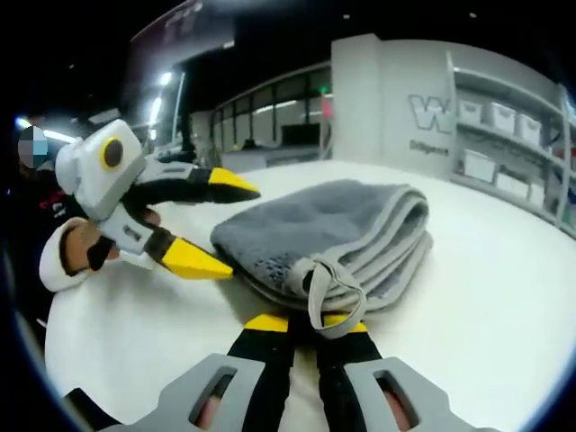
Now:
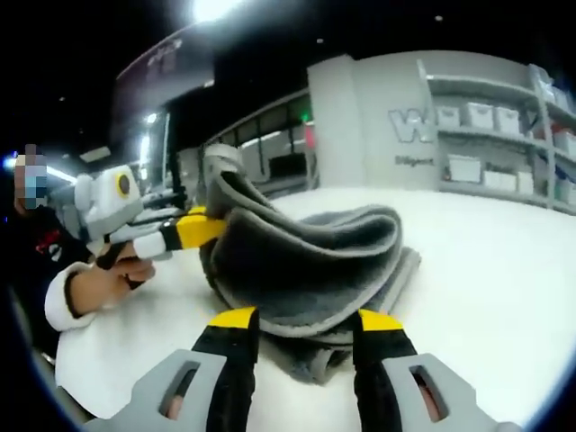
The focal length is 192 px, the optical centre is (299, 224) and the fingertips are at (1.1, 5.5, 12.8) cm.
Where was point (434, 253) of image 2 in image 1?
[444, 239]
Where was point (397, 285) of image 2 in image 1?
[413, 263]
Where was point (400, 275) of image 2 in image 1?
[416, 253]
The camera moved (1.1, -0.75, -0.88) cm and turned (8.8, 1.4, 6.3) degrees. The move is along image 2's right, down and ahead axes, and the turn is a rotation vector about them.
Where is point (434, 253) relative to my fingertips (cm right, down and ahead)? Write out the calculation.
Same point in image 1: (444, 239)
Lens distortion: too large to triangulate
Depth ≈ 23.4 cm
Right of the camera ≈ 20.2 cm
Down from the camera ≈ 4.3 cm
Offset = (right, down, depth) - fingertips = (20.2, 4.3, 23.4) - (1.1, 5.5, 12.8) = (19.1, -1.2, 10.6) cm
Between the fingers? no
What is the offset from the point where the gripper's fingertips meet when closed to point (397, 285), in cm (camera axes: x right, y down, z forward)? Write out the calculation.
Same point in image 1: (413, 263)
Lens distortion: too large to triangulate
Depth ≈ 15.0 cm
Right of the camera ≈ 8.7 cm
Down from the camera ≈ 5.5 cm
Offset = (right, down, depth) - fingertips = (8.7, 5.5, 15.0) - (1.1, 5.5, 12.8) = (7.6, 0.0, 2.2) cm
Between the fingers? no
